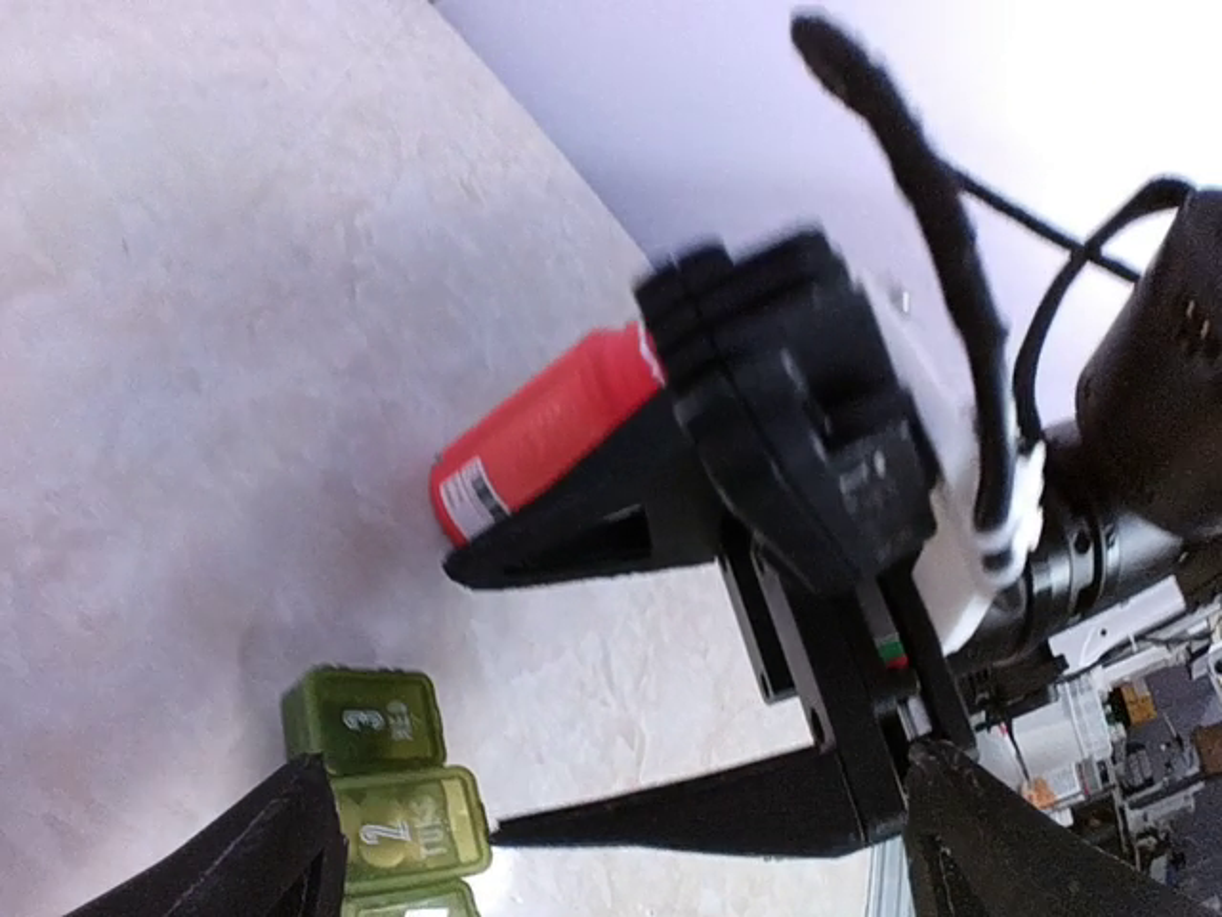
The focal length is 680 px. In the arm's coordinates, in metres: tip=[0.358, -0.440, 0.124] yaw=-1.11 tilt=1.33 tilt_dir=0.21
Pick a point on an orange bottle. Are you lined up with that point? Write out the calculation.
Orange bottle: pixel (554, 421)
Spot straight below the gripper: (384, 845)
Error right in the image ≈ 0.015 m
Error up in the image ≈ 0.127 m
Image right, in the arm's axes = (cos(yaw), sin(yaw)) = (cos(-1.11), sin(-1.11)) = (0.445, -0.896)
Image up, in the arm's axes = (-sin(yaw), cos(yaw)) = (0.896, 0.445)
Move = error right × image right + error up × image up = 0.015 × (0.445, -0.896) + 0.127 × (0.896, 0.445) = (0.120, 0.043) m
Target = tip + move = (0.358, -0.440) + (0.120, 0.043) = (0.478, -0.397) m
Distance to move = √(0.120² + 0.043²) = 0.127 m
Lined up (within 0.02 m)? 0.127 ≥ 0.02, so no
